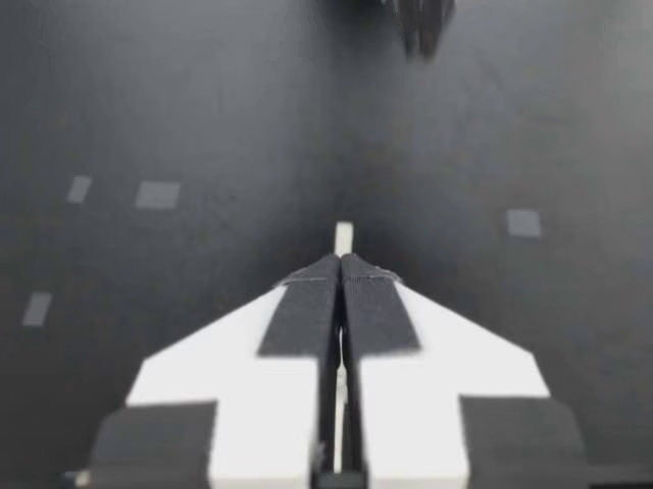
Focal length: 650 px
I need the actual distance from the point at (615,314) to the point at (145,316), not the on-screen one. 25.1 cm.
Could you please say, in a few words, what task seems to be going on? Gripping a thin, pale strip
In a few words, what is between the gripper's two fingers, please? A thin, pale strip
farther from camera: the point at (353,205) than the point at (68,331)? Yes.
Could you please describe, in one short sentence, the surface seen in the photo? It is a dark, smooth surface with a few small grey patches on it.
